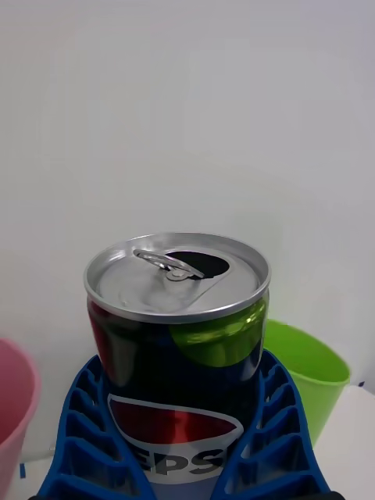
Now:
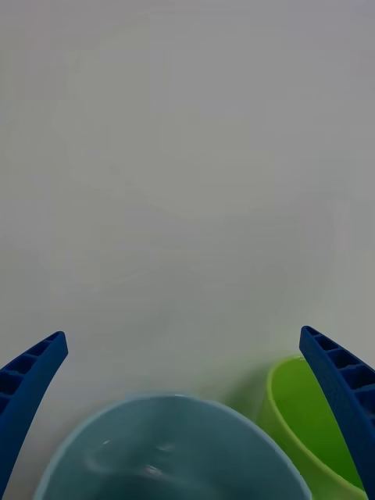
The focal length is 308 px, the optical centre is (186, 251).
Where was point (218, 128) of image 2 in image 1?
[218, 164]
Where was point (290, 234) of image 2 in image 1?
[256, 232]
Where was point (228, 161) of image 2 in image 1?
[222, 183]
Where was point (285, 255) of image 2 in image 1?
[252, 246]
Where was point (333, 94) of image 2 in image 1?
[284, 149]
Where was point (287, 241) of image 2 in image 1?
[254, 237]
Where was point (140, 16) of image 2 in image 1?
[184, 103]
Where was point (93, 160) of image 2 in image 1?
[151, 175]
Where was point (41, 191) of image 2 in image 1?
[123, 189]
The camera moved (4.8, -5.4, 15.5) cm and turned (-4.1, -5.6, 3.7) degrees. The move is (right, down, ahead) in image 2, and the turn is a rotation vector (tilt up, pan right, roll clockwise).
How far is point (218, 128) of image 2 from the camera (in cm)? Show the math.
In image 1: (218, 164)
Lens distortion: small
With the camera's turn undone = (218, 164) rotated by (4.1, 5.6, -3.7) degrees = (243, 135)
Disparity in x = 243 - 218 = 25 px
Pixels from centre = 243 - 186 = 57 px
Depth = (focal length * move right - pixels from centre * move ahead) / disparity = (308 * 4.8 - 57 * 15.5) / 25 = (1478.4 - 883.5) / 25 = 594.9 / 25 = 23.8 cm
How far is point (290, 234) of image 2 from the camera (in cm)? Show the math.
In image 1: (256, 232)
Lens distortion: small
With the camera's turn undone = (256, 232) rotated by (4.1, 5.6, -3.7) degrees = (287, 203)
Disparity in y = 203 - 234 = -31 px
Pixels from centre = 203 - 251 = -48 px
Depth = (focal length * move down - pixels from centre * move ahead) / disparity = (308 * (-5.4) - (-48) * 15.5) / (-31) = (-1663.2 - (-744)) / (-31) = -919.2 / (-31) = 29.7 cm
